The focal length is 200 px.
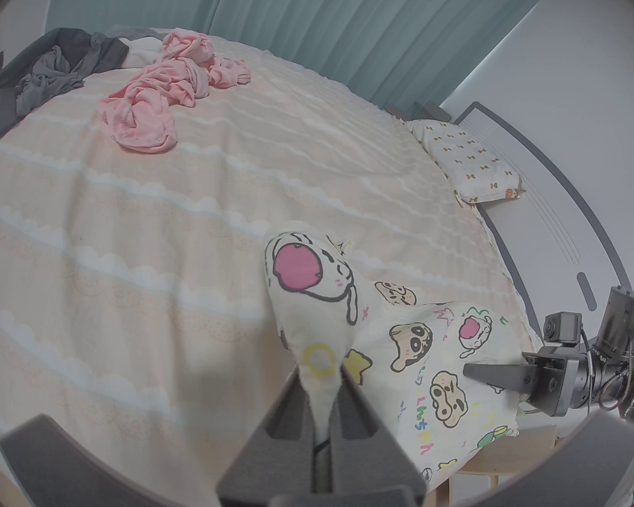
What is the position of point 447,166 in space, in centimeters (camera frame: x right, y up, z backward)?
(57.6, 38.6, -75.1)

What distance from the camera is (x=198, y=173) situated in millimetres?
180

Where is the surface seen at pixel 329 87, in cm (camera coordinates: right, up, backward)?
(5.5, 73.5, -73.1)

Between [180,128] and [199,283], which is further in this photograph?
[180,128]

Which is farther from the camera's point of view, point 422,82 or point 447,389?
point 422,82

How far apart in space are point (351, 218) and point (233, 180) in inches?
5.91

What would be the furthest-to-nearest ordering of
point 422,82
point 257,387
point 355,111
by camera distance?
point 422,82 > point 355,111 > point 257,387

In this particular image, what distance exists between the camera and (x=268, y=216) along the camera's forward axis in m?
0.194

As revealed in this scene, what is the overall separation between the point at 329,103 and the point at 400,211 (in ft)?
1.456

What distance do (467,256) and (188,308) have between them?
1.774 ft

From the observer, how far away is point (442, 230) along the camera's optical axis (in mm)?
402

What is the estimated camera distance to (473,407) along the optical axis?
11.7 centimetres

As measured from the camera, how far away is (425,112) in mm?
1183

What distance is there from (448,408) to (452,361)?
0.134 feet

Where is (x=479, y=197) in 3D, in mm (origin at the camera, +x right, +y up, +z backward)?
(695, 244, -693)

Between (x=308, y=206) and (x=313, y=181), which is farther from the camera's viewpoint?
(x=313, y=181)

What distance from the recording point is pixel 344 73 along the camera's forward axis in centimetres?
103.2

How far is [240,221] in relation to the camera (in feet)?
0.579

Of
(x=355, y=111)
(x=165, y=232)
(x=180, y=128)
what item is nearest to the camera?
(x=165, y=232)

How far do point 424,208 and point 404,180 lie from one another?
0.268 ft

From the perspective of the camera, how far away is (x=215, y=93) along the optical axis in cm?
28.6

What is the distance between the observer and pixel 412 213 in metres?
0.363

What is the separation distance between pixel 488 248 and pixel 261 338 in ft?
2.688
